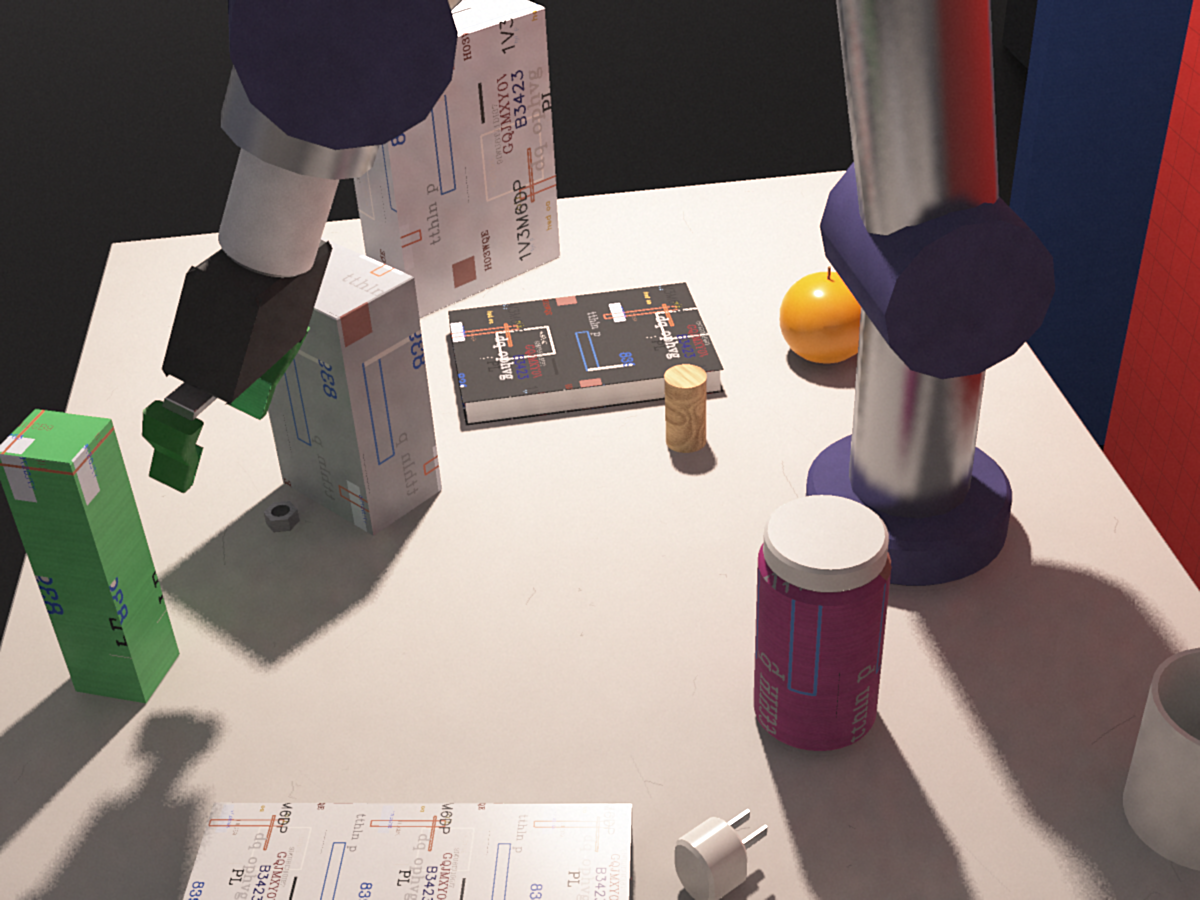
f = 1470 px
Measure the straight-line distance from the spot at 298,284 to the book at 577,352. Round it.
It's about 15 in.
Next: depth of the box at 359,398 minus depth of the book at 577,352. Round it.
Approximately -7 in.
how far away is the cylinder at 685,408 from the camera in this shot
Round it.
The depth is 39 in.
